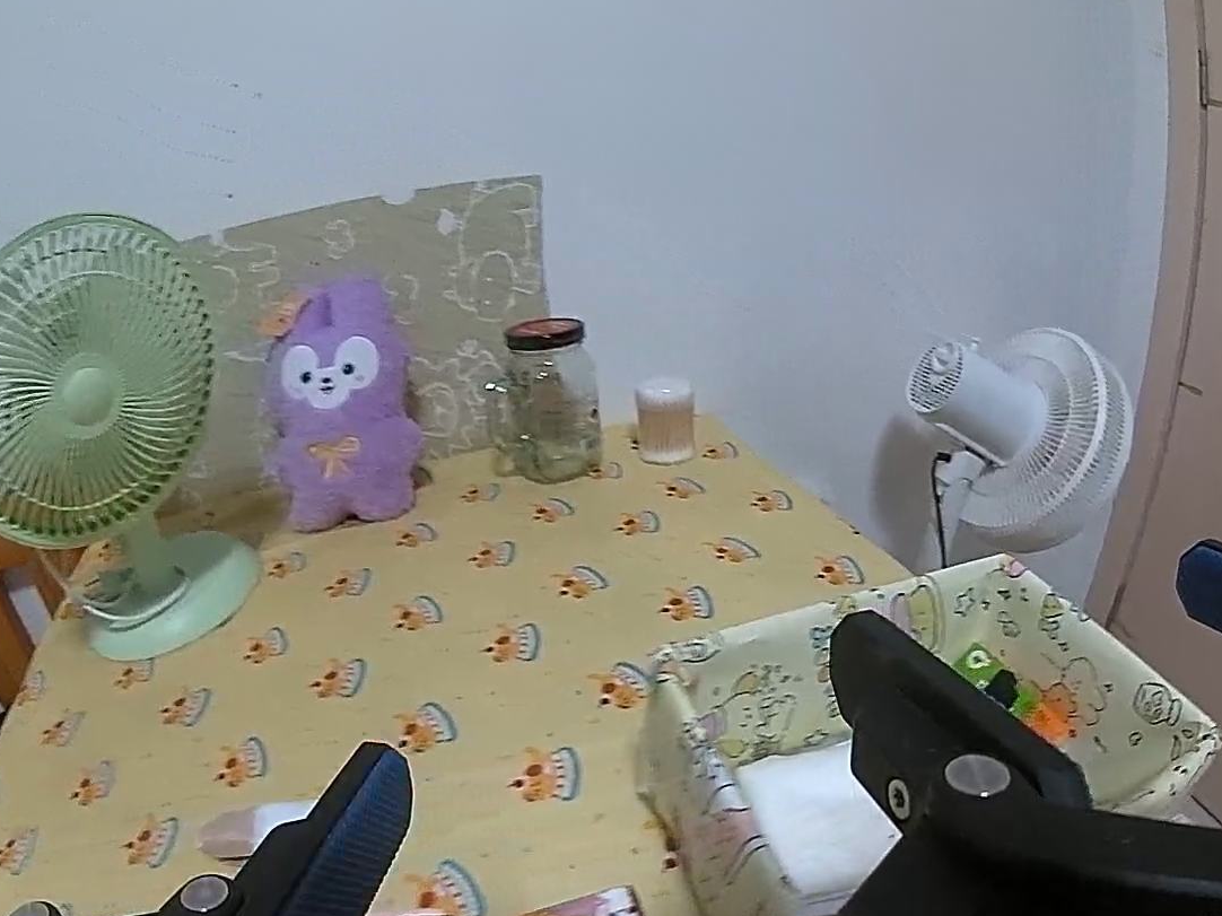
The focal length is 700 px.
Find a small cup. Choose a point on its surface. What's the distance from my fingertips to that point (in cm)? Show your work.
Where the fingertips would meet: pixel (658, 741), depth ≈ 13.1 cm
Small cup: pixel (666, 401), depth ≈ 63.3 cm
Forward = object depth - fingertip depth = 63.3 - 13.1 = 50.2 cm
Right of the fingertips ≈ 0.7 cm
Down from the fingertips ≈ -18.1 cm
Straight-line distance = √(forward² + right² + down²) = √(50.2² + 0.7² + (-18.1)²) = 53.4 cm
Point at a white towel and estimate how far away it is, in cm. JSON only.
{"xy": [830, 835], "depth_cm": 26.9}
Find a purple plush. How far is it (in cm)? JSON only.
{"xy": [347, 447], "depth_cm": 54.5}
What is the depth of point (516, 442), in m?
0.619
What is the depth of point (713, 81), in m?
0.598
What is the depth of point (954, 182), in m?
0.750
